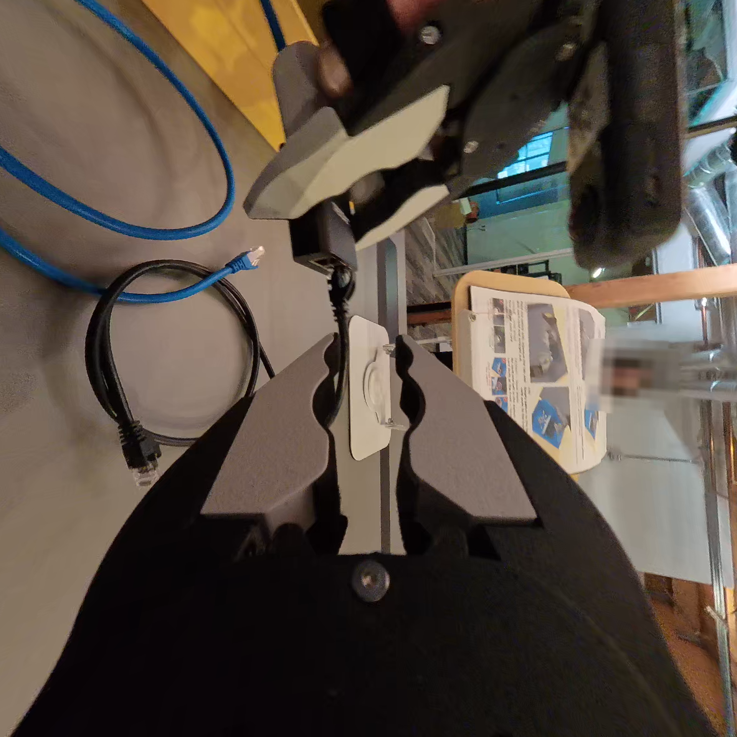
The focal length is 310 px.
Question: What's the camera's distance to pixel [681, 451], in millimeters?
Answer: around 3588 mm

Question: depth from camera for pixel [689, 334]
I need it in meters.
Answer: around 3.140 m

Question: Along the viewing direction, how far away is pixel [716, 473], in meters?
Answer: around 3.179 m

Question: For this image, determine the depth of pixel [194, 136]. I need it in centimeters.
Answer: around 24.6 cm

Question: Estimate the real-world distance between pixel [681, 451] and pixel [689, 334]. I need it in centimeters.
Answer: around 142.7 cm

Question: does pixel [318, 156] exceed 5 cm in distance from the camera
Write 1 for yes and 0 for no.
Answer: 1

